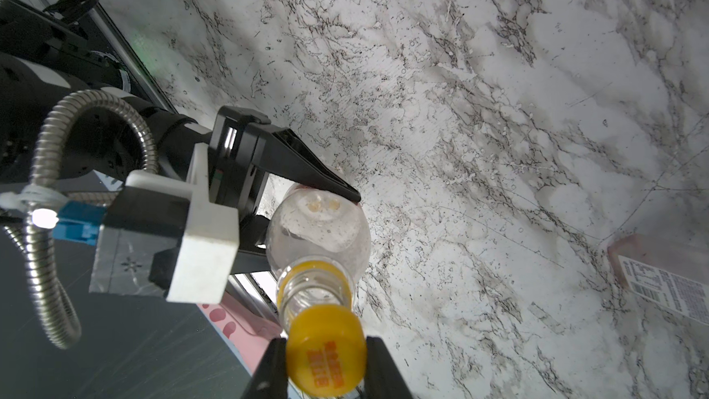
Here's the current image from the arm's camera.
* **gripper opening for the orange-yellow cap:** 2.5 centimetres
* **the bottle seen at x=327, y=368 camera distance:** 8.5 centimetres
